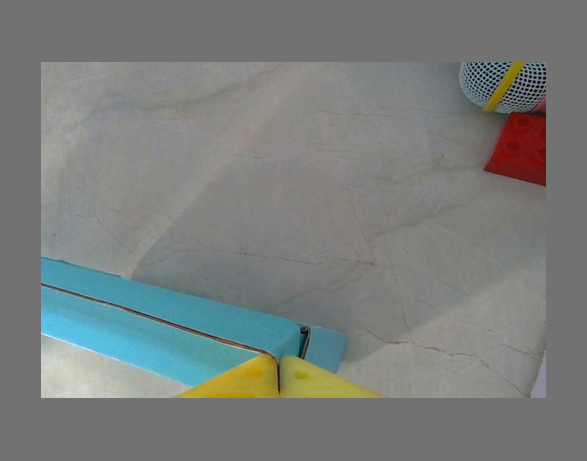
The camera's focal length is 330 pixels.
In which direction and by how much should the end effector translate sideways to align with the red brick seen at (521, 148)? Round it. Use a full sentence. The lateral move that lines the hand up with the red brick seen at (521, 148) is 6 in to the right.
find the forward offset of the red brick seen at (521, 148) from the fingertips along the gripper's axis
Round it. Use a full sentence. The along-axis distance from the fingertips to the red brick seen at (521, 148) works out to 5 in.
